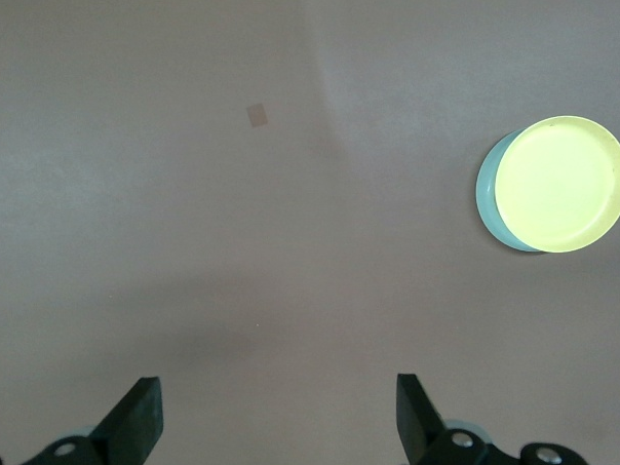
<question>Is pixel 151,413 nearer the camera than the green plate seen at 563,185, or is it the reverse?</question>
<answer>Pixel 151,413.</answer>
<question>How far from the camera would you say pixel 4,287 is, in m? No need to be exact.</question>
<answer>0.59 m.</answer>
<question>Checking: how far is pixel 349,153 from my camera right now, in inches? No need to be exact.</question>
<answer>22 in.</answer>
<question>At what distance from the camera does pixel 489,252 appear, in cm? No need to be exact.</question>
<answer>59 cm.</answer>
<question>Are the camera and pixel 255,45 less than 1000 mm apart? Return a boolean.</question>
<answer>True</answer>
